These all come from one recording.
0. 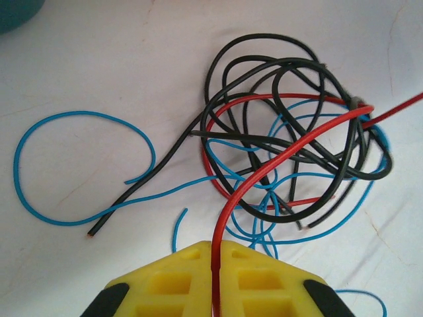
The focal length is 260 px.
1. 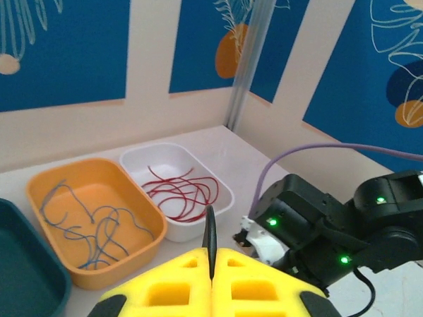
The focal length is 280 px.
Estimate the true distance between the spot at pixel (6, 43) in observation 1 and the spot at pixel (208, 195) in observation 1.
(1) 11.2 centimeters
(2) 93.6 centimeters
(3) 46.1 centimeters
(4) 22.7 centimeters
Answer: (3) 46.1 centimeters
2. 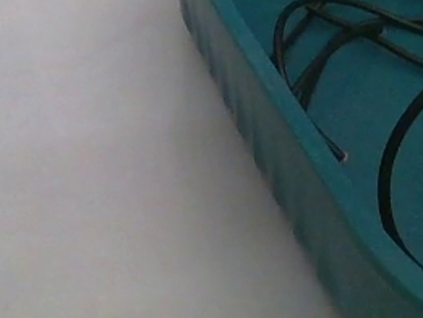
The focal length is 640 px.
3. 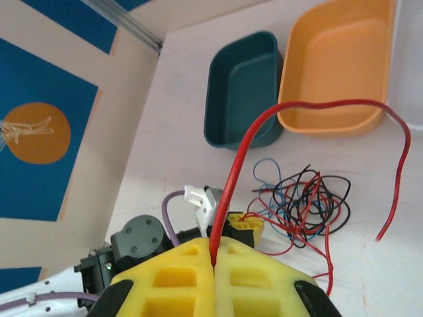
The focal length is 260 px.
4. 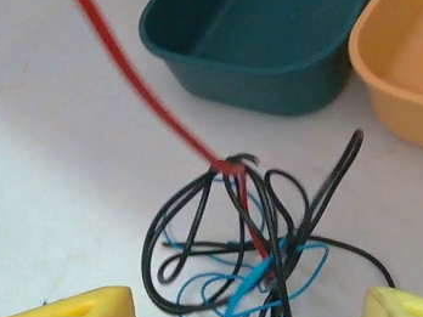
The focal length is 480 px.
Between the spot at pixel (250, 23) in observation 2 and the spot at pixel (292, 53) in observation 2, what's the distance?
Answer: 2.5 centimeters.
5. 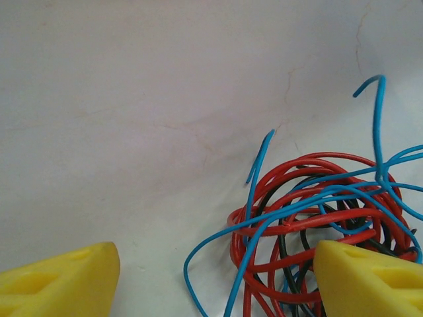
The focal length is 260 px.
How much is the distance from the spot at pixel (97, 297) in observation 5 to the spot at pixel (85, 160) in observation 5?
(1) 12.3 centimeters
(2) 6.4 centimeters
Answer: (2) 6.4 centimeters
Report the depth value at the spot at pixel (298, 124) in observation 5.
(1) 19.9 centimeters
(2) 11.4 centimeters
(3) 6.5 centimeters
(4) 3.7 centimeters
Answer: (1) 19.9 centimeters
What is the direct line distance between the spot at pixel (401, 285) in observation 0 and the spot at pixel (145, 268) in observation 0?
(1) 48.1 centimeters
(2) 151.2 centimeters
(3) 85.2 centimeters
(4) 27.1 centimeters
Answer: (4) 27.1 centimeters
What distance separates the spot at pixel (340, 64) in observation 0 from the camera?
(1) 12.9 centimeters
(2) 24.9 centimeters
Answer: (2) 24.9 centimeters
